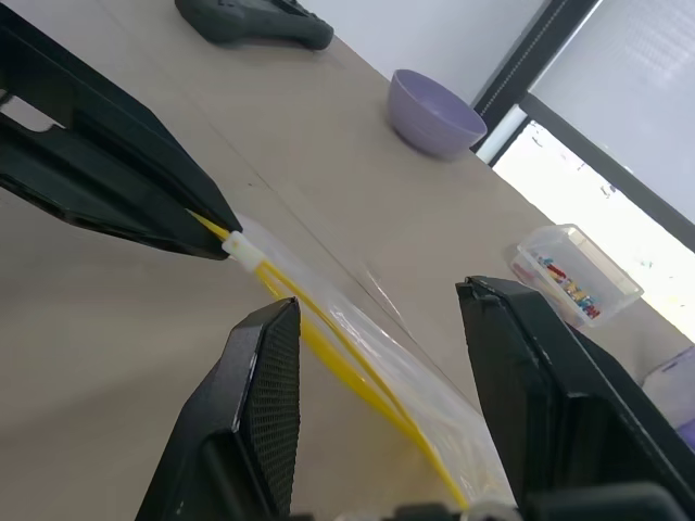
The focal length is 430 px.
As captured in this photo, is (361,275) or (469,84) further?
(469,84)

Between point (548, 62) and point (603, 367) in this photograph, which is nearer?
point (603, 367)

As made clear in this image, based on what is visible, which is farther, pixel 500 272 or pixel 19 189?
pixel 500 272

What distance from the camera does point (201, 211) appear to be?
131mm

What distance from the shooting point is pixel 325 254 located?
0.949 ft

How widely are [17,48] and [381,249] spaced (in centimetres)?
24.9

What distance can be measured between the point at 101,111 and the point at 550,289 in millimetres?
369

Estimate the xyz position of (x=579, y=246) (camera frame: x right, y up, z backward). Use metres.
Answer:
(0.236, 0.015, -0.432)

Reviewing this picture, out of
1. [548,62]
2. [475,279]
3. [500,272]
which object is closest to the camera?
[475,279]

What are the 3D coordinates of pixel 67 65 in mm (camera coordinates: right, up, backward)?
(-72, 51, -110)

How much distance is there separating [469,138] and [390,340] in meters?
0.299

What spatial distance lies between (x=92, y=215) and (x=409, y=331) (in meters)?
0.204

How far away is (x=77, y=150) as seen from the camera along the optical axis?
0.114 metres

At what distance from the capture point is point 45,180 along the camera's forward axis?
0.109 metres

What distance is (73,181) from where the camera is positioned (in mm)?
114

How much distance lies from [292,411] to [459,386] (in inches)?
7.69

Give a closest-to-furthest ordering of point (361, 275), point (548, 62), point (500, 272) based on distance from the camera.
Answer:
point (361, 275) → point (500, 272) → point (548, 62)

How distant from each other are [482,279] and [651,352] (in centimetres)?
43.2

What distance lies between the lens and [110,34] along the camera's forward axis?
0.344 m

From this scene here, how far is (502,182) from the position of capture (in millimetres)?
567

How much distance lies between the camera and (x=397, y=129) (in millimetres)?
495

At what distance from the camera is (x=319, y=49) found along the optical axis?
56.7 centimetres

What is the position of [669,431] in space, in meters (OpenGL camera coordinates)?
(0.045, -0.024, -0.060)
